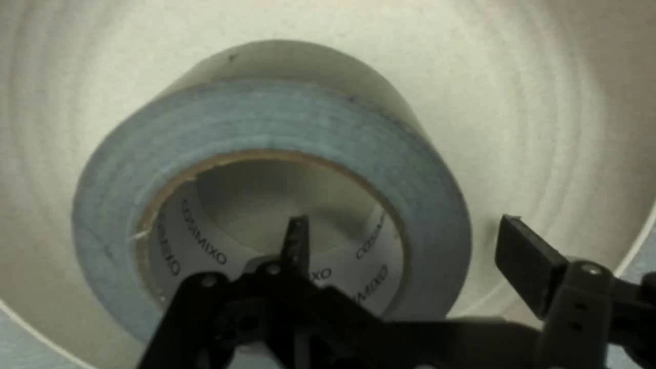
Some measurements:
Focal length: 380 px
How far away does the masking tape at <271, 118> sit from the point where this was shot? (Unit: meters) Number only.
0.097
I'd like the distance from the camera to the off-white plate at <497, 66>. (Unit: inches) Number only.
5.6
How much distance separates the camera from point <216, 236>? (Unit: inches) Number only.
6.7
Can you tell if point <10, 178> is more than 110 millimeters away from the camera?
yes
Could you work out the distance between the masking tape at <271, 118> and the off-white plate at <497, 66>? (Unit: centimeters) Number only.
9.4
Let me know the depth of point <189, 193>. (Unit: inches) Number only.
6.3
